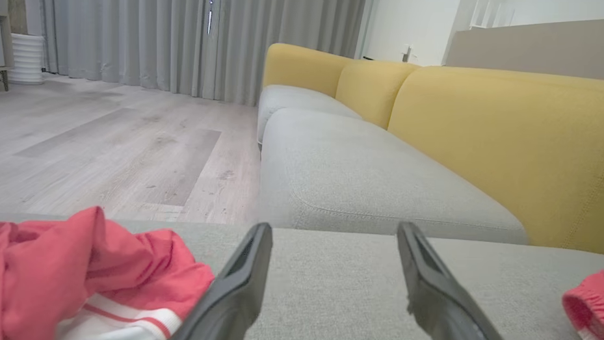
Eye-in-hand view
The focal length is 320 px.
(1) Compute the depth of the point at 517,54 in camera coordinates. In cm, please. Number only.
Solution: 124.8
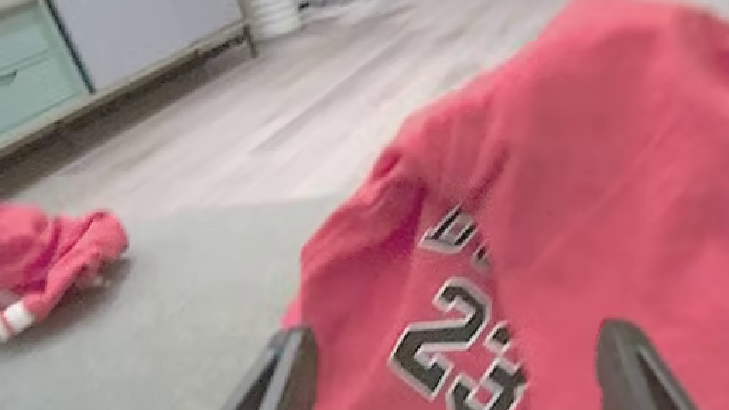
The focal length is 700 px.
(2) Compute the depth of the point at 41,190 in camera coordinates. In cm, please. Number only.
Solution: 219.4
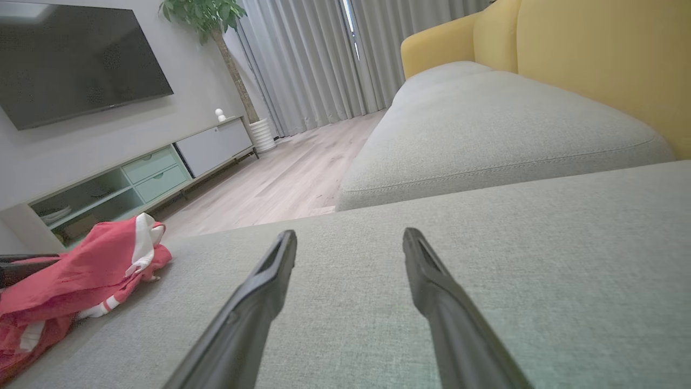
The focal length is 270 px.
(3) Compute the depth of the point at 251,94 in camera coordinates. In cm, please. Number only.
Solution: 347.2
